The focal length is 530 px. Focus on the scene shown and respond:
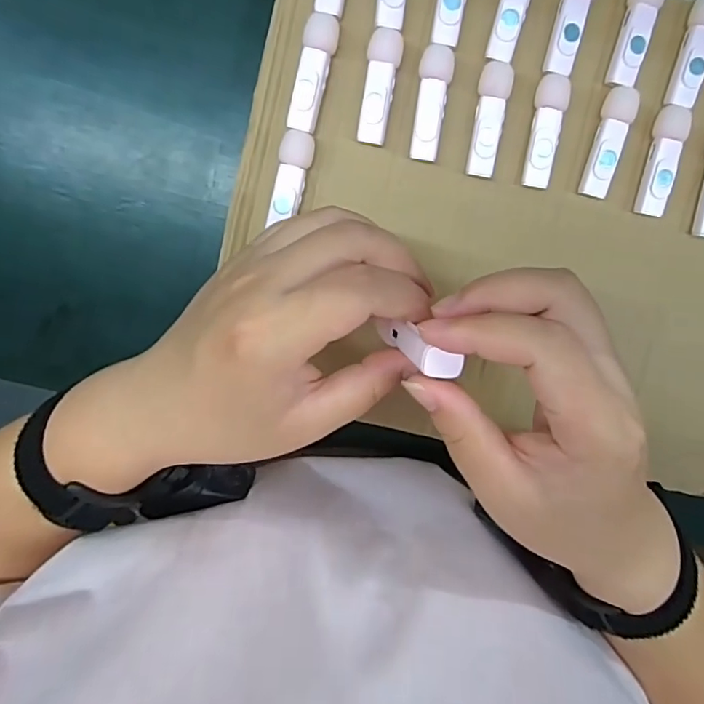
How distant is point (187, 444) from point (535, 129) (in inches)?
9.65

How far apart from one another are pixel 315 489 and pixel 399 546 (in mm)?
55

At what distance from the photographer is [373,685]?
0.22m

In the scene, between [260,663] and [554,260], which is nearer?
[260,663]

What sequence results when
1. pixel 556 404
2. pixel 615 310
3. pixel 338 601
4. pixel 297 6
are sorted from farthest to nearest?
pixel 615 310 → pixel 297 6 → pixel 338 601 → pixel 556 404

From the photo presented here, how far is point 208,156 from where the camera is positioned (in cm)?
35.6

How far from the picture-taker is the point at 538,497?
19.1 cm

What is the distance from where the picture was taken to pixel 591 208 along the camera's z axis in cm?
30.4

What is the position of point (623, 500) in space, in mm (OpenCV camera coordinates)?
(93, 49, 179)

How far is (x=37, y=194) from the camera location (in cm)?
36.5

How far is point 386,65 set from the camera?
0.28 m

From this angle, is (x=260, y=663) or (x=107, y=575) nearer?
(x=260, y=663)

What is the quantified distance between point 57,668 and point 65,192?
0.908 ft

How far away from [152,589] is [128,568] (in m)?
0.02

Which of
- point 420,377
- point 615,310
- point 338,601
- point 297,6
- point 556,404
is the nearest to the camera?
point 556,404

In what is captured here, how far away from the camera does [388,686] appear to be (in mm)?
220

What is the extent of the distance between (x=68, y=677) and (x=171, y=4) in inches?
14.34

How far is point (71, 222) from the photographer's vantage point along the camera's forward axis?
367mm

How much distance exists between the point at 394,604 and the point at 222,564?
77 millimetres

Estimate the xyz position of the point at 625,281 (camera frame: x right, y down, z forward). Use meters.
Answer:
(0.177, -0.046, 0.320)

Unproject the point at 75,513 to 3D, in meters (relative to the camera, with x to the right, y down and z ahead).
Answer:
(-0.121, 0.069, 0.262)

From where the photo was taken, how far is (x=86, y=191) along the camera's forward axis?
0.36m

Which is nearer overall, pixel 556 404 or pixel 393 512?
pixel 556 404
